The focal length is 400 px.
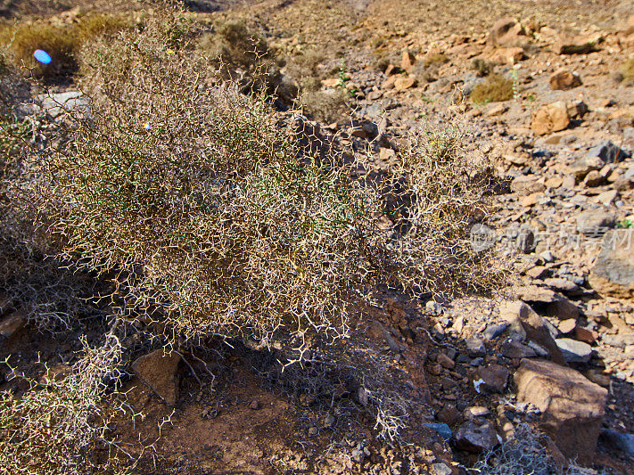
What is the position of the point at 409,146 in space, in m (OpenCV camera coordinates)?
(0.69, -0.68, 3.05)

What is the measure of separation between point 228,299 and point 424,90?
27.4 ft

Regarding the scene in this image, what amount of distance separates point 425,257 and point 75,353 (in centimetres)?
236

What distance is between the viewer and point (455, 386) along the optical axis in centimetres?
330

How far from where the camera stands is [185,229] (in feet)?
7.32

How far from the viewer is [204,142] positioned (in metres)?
2.61

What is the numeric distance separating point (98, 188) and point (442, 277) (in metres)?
2.53

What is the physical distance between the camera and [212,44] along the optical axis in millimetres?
5487

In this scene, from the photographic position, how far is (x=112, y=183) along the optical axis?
2156 millimetres

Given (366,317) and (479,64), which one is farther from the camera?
(479,64)

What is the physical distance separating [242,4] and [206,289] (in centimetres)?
1785

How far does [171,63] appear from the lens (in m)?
2.92

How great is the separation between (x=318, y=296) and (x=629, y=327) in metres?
4.19

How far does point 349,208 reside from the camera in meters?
2.31

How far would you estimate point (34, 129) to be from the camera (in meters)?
2.67

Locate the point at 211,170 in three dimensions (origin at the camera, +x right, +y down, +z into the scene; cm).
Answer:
(-68, -43, 261)

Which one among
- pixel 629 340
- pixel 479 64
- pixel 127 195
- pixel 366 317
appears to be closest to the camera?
pixel 127 195

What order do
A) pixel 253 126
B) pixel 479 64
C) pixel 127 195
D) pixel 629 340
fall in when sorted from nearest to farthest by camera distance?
1. pixel 127 195
2. pixel 253 126
3. pixel 629 340
4. pixel 479 64

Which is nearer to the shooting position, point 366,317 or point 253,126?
point 253,126

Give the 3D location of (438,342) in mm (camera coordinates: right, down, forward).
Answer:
(1092, 948, 3667)

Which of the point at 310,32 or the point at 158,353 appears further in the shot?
the point at 310,32

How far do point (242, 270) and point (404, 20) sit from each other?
14.9 meters

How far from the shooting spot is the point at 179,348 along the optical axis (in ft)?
8.35
